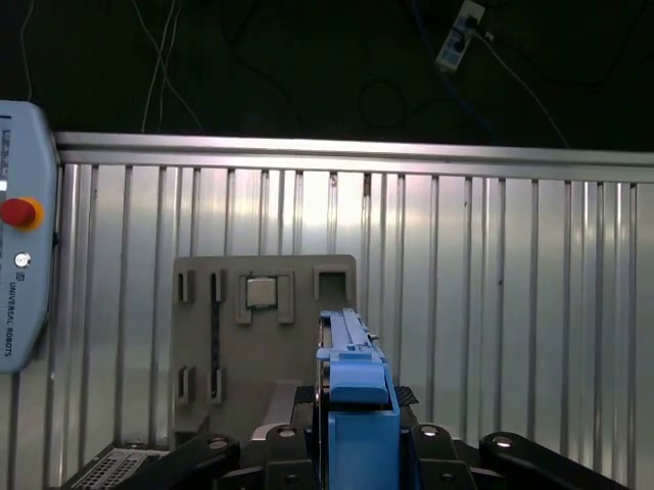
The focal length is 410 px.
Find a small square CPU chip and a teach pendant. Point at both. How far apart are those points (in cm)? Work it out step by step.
Small square CPU chip: pixel (260, 292), depth ~ 45.3 cm
Teach pendant: pixel (19, 255), depth ~ 43.3 cm
Gap in the image plane ~ 26.0 cm
Depth gap = 45.3 - 43.3 = 2.0 cm
Straight-line distance = sqrt(gap in the image plane**2 + depth gap**2) = sqrt(26.0**2 + 2.0**2) = 26.1 cm
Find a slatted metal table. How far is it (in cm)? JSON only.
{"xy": [489, 306], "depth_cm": 47.7}
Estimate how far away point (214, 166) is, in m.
0.477
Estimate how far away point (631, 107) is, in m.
1.342
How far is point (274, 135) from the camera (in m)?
1.302
